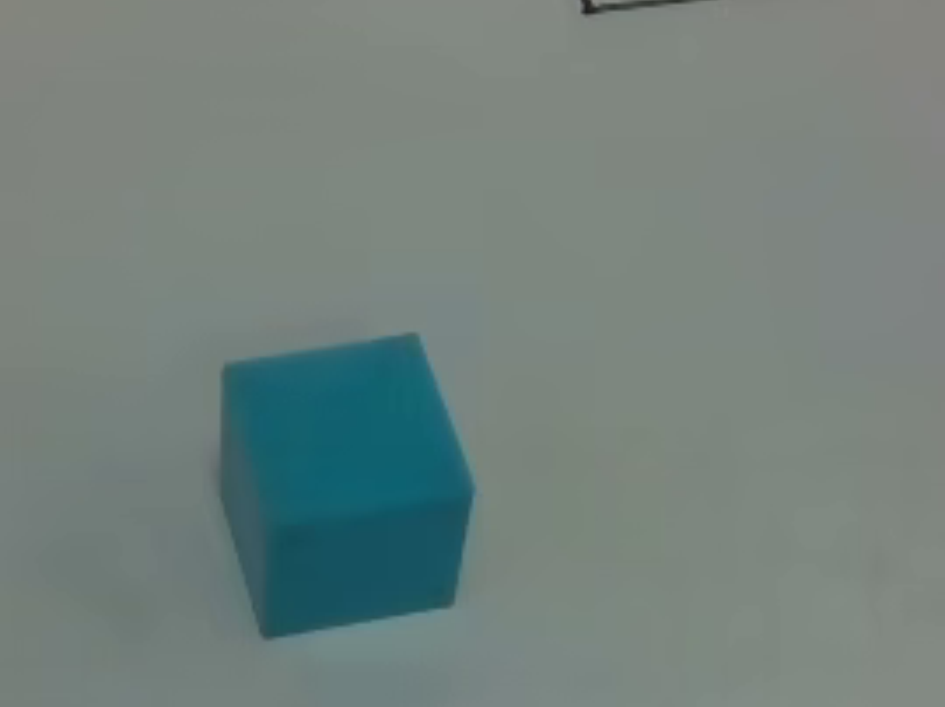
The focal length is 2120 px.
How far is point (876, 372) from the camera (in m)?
0.486
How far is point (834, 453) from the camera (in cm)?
47.1
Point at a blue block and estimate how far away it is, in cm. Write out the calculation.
Pixel: (344, 460)
Endpoints: (323, 351), (369, 616)
Size in the image = √((369 - 323)² + (616 - 351)²) = 269 px
Real size ≈ 5.4 cm
Depth = focal length · real size / size in the image = 2120 · 5.4 / 269 = 42.6 cm
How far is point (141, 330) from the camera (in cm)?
47.6
